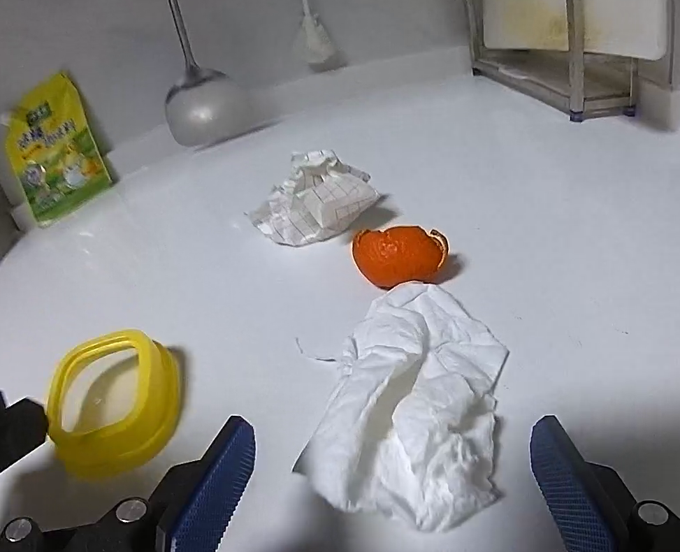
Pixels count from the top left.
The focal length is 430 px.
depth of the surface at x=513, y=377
Approx. 14.9 centimetres.

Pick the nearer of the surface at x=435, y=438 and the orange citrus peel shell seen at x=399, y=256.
The surface at x=435, y=438.

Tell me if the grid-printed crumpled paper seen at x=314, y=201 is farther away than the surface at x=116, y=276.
No.

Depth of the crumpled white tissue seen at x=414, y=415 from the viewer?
Approx. 12.5 centimetres.

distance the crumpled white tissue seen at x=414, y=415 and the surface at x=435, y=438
Approx. 1.0 centimetres.

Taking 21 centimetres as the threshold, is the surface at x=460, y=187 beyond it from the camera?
Yes.

